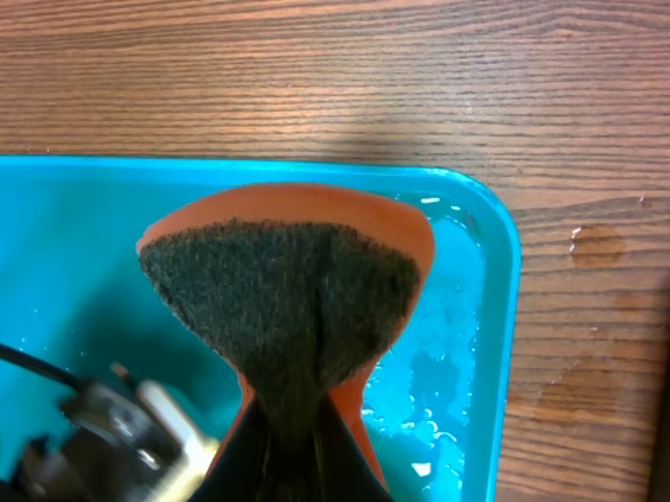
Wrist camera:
Input: 52 cm: is the surface at <133, 175> farther than that from the camera? True or false?
Output: false
Input: 10 cm: is the surface at <492, 113> farther than that from the camera? True or false?
Output: true
Input: 40 cm: is the surface at <497, 264> farther than that from the camera? True or false?
Output: false
Input: 4 cm: is the surface at <272, 446> farther than that from the camera? True or false?
Output: true
Input: 50 cm: is the surface at <644, 416> farther than that from the camera? True or false?
Output: false
Input: 10 cm: is the surface at <344, 32> farther than that from the camera? True or false?
Output: true
Input: Does the surface at <324, 349> sit beyond the 19 cm mark from the camera? True or false?
Output: false
